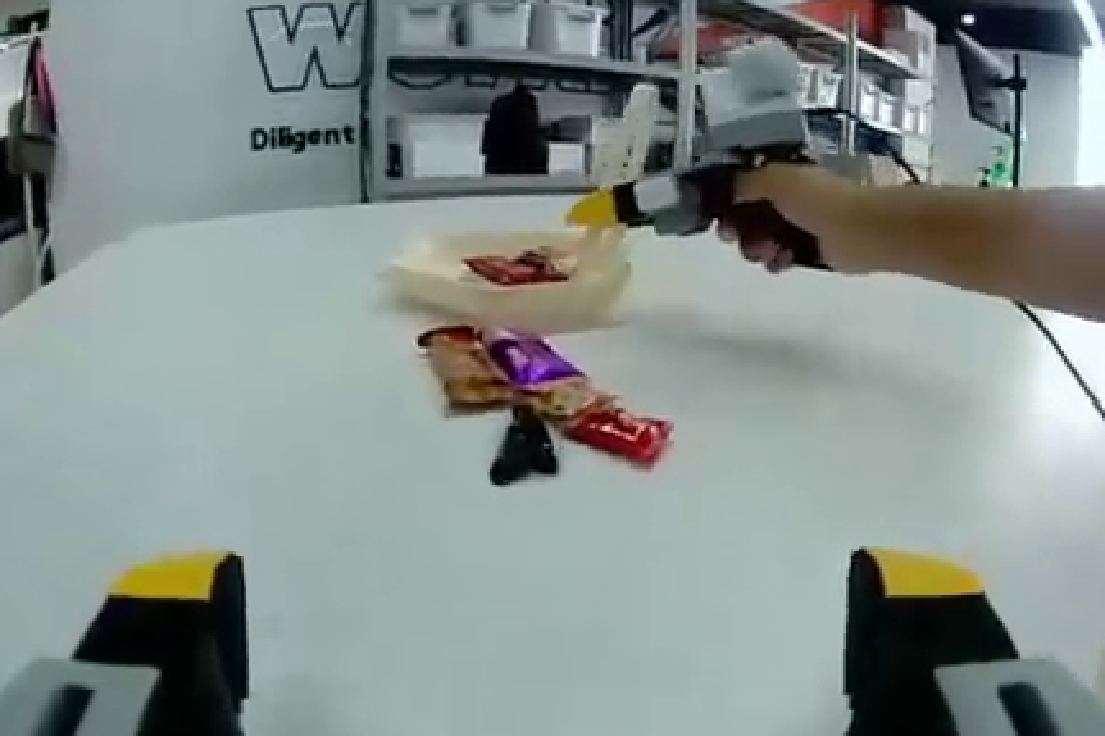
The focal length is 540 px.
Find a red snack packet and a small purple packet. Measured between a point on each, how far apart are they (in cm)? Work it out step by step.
Red snack packet: pixel (637, 437), depth ≈ 23.5 cm
Small purple packet: pixel (526, 360), depth ≈ 29.7 cm
Offset in the image plane ≈ 5.9 cm
Depth offset = 29.7 - 23.5 = 6.2 cm
Straight-line distance = sqrt(offset in the image plane^2 + depth offset^2) = sqrt(5.9^2 + 6.2^2) = 8.6 cm
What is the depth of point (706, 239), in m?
0.766
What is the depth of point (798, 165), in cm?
30.3
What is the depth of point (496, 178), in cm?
224.1
